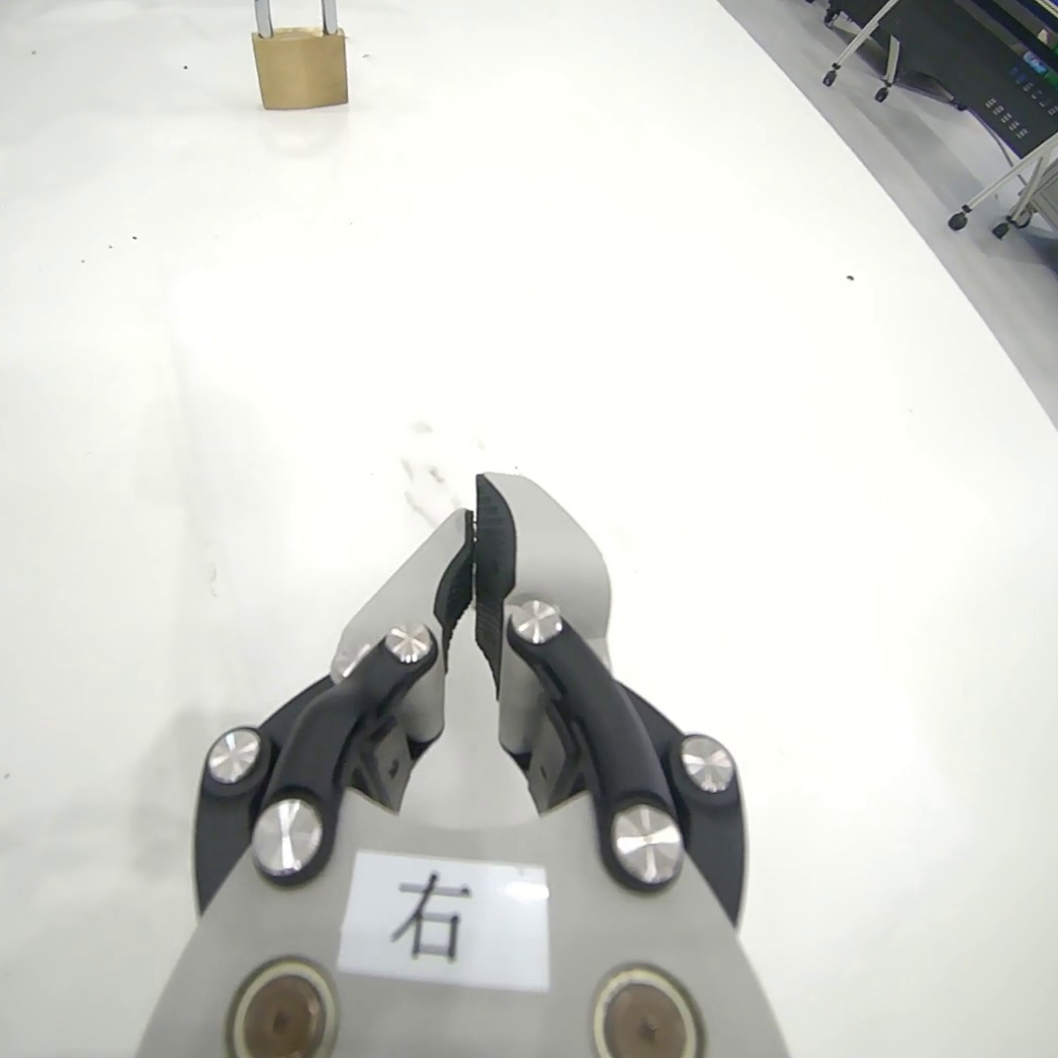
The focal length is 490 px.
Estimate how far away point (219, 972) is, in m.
0.045
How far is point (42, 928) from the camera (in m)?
0.104
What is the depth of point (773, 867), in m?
0.129
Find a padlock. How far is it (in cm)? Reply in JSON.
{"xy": [302, 67], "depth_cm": 22.3}
